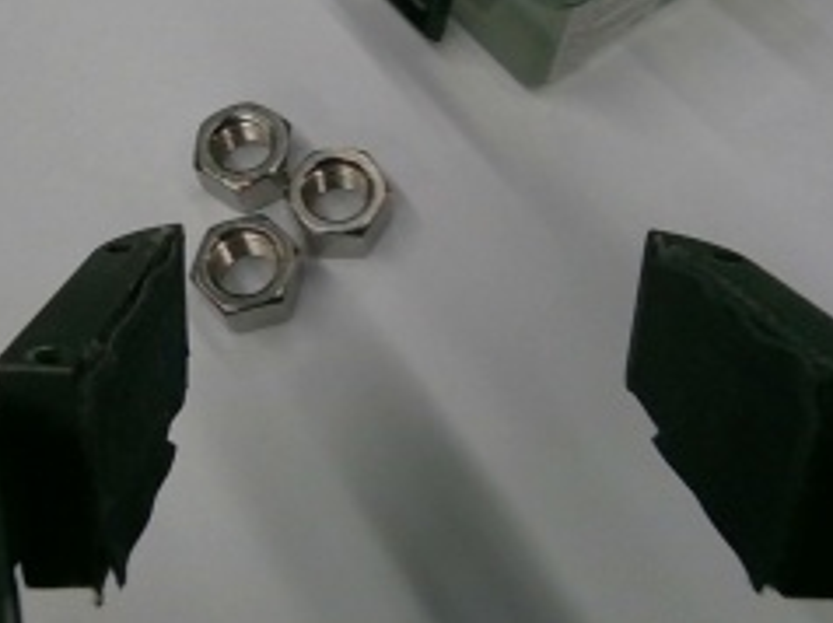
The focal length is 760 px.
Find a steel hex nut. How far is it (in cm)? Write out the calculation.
Location: (337, 183)
Edge pixels: (341, 152), (341, 257)
Apparent span = 257 - 152 = 105 px
Real span ~ 2.3 cm
Distance = focal length * real span / apparent span = 760 * 2.3 / 105 = 16.6 cm
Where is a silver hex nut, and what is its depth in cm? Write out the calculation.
Location: (239, 159)
Edge pixels: (235, 206), (248, 102)
Apparent span = sqrt((248 - 235)**2 + (206 - 102)**2) = 105 px
Real span ~ 2.5 cm
Distance = focal length * real span / apparent span = 760 * 2.5 / 105 = 18.1 cm
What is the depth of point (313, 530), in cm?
14.5
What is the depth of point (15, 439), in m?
0.068
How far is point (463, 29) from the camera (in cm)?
19.2
